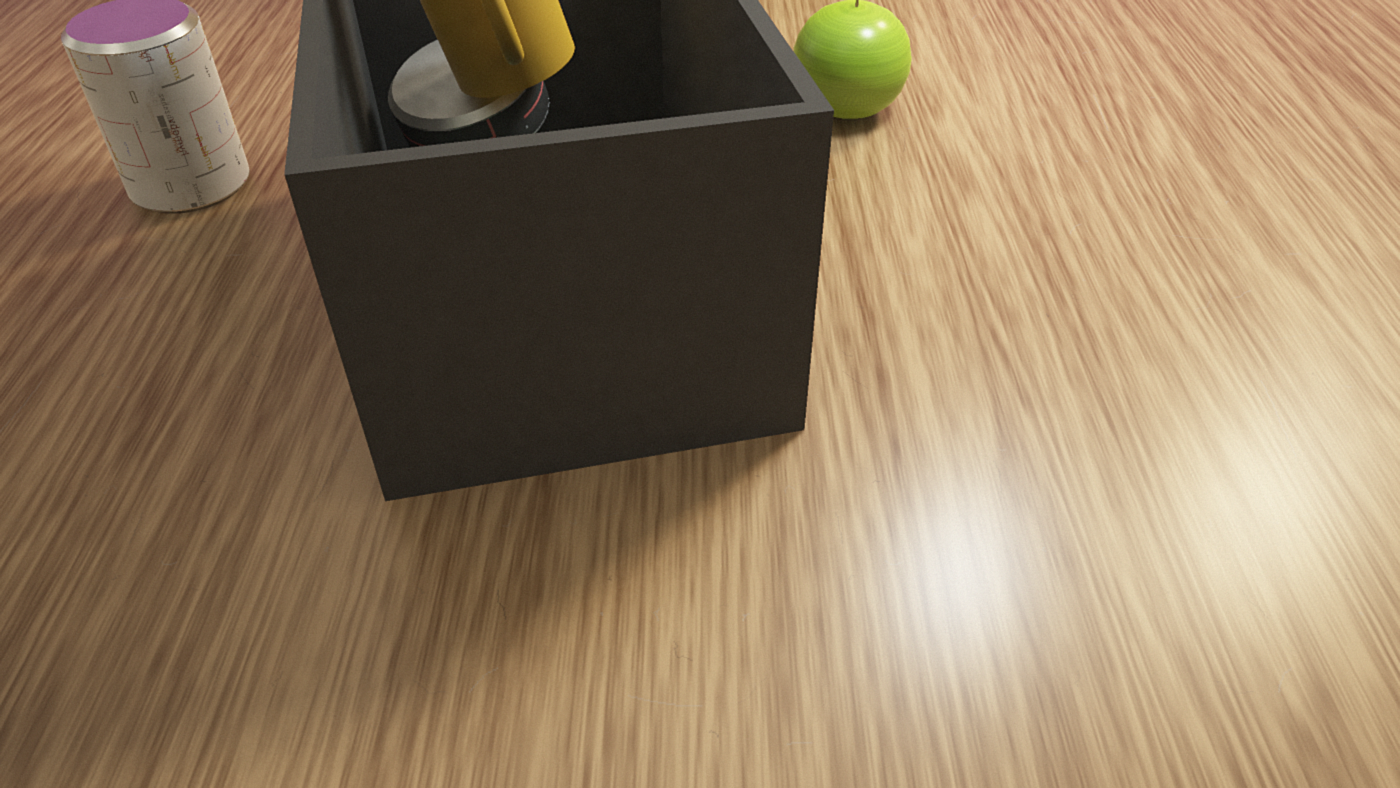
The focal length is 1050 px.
Of the surface at (847, 37) and the surface at (1332, 302), the one sitting further away is the surface at (847, 37).
In the depth comparison of the can near (158, 103) and the surface at (404, 231), the closer one is the surface at (404, 231).
Looking at the surface at (223, 98) and the surface at (332, 372), the camera sits closer to the surface at (332, 372).
Measured in 3D, the distance from the surface at (883, 1) to the can near (158, 103) is 57.5 cm.
Straight-line distance, the surface at (360, 207) to the surface at (847, 37): 41.3 cm.
